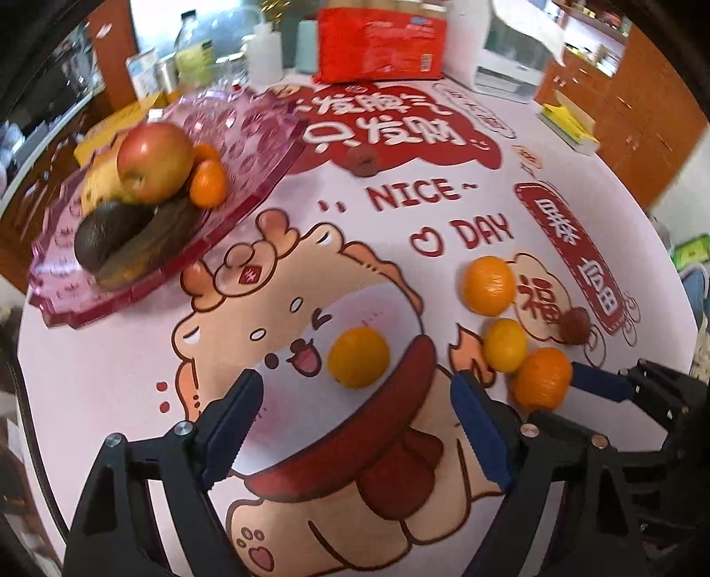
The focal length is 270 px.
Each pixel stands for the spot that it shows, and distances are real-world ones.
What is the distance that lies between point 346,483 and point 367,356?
0.252 feet

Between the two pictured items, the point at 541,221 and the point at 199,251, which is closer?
the point at 199,251

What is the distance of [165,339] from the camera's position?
6.26 inches

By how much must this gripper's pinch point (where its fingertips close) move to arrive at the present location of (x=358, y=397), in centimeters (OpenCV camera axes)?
(0.3, 2.2, 2.4)

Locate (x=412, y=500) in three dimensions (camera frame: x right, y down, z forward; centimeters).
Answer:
(3.5, 11.8, 12.8)

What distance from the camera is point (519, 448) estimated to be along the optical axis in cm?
6.3

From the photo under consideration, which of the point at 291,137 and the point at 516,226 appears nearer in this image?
the point at 291,137

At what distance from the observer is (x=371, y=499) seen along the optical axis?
5.02 inches

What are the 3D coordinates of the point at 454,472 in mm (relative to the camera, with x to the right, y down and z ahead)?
(62, 105, 136)

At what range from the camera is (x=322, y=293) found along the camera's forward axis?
0.183 m

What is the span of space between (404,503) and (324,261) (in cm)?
17.0

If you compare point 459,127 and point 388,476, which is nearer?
point 388,476

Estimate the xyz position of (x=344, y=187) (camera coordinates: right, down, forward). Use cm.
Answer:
(-0.8, -10.3, 23.2)

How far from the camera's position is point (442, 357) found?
169 mm

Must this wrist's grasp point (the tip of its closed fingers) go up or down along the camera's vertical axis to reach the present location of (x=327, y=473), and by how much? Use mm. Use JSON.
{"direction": "down", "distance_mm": 64}

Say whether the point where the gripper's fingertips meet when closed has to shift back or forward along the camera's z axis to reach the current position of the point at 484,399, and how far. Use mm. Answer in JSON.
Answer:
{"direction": "back", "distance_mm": 42}

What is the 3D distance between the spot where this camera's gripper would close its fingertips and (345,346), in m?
0.016

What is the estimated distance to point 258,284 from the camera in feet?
0.601

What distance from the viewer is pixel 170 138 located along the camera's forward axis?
0.135m

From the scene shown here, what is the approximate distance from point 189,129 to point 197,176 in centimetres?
12.1

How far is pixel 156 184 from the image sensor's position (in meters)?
0.144

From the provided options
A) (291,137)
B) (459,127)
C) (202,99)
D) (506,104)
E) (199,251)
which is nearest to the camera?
(199,251)

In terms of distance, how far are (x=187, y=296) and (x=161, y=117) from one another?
9.05 inches

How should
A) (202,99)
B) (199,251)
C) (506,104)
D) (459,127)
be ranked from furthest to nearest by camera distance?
(506,104) > (459,127) > (202,99) > (199,251)

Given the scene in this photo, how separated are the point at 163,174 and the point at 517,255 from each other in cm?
29.7

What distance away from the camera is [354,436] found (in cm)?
14.4

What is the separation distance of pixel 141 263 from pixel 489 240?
0.910 ft
